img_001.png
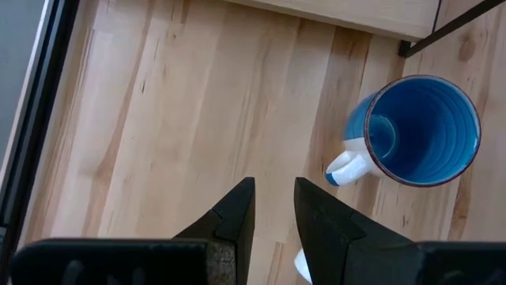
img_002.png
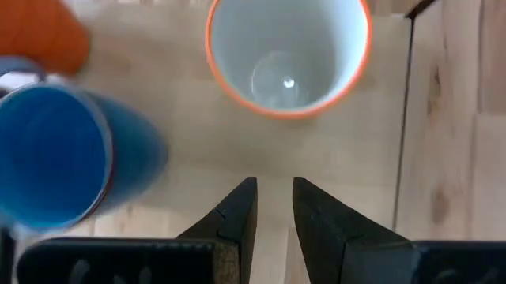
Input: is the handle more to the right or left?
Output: left
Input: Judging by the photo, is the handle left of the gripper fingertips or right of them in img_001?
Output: right
